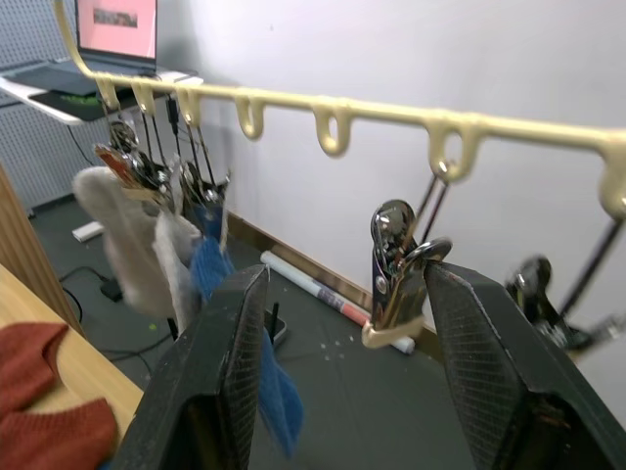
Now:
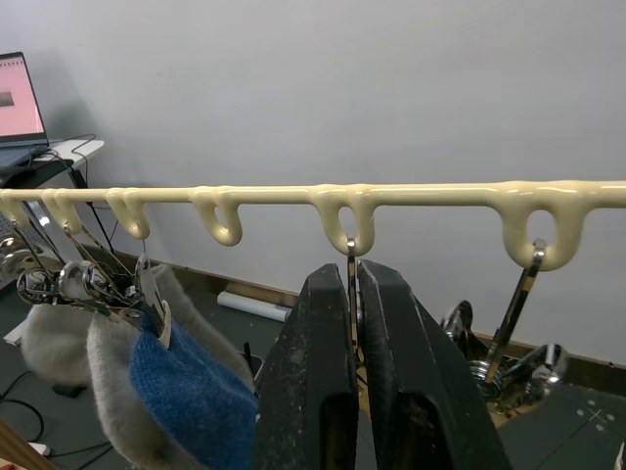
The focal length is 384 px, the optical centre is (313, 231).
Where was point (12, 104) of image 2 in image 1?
[135, 26]
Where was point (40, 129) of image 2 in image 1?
[152, 55]
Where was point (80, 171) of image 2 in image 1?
[175, 102]
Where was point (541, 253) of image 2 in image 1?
moved
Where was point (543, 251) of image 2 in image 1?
moved
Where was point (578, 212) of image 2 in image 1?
moved
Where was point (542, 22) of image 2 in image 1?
out of view
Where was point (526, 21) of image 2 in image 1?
out of view
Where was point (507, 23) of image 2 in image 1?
out of view
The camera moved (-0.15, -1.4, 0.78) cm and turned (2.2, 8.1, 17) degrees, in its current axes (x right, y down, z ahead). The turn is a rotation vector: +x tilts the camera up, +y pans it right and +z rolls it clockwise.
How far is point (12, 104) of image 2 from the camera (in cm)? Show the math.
Same point in image 1: (135, 26)
Lens distortion: small
Corrected for the turn = (135, 26) rotated by (-2.2, -8.1, -17) degrees = (13, 100)
Shift in y = 100 - 104 = -4 px, too small to triangulate
Depth by eye: about 101.9 cm
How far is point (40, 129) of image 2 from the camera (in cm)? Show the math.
Same point in image 1: (152, 55)
Lens distortion: small
Corrected for the turn = (152, 55) rotated by (-2.2, -8.1, -17) degrees = (40, 125)
Shift in y = 125 - 129 = -4 px, too small to triangulate
Depth by eye: about 102.2 cm
